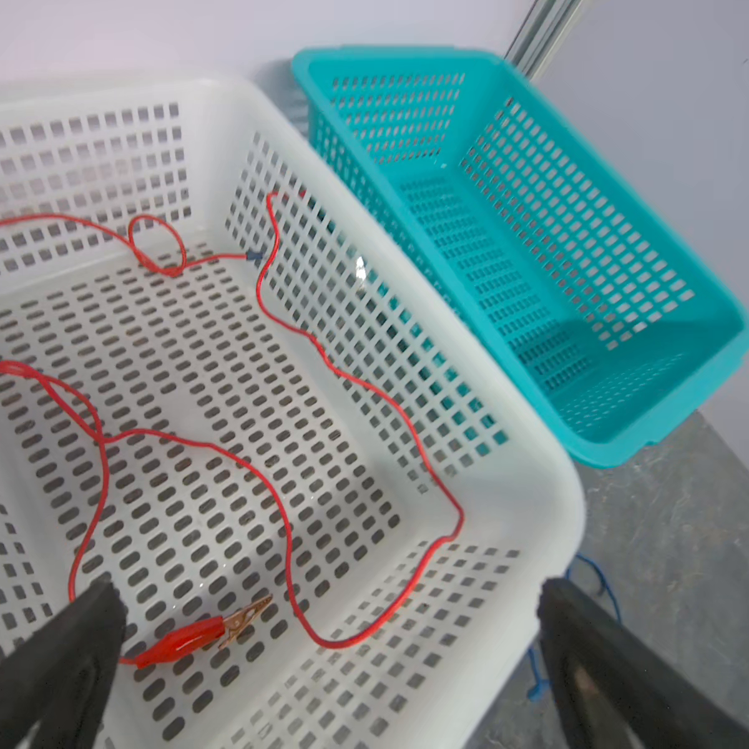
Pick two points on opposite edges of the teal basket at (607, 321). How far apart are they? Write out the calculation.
True span ≈ 35.2 cm
Edges: (377, 47), (686, 416)
Span in pixels = sqrt((686 - 377)^2 + (416 - 47)^2) = 481 px
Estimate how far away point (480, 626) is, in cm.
16.5
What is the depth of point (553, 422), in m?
0.226
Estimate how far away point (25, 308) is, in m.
0.277
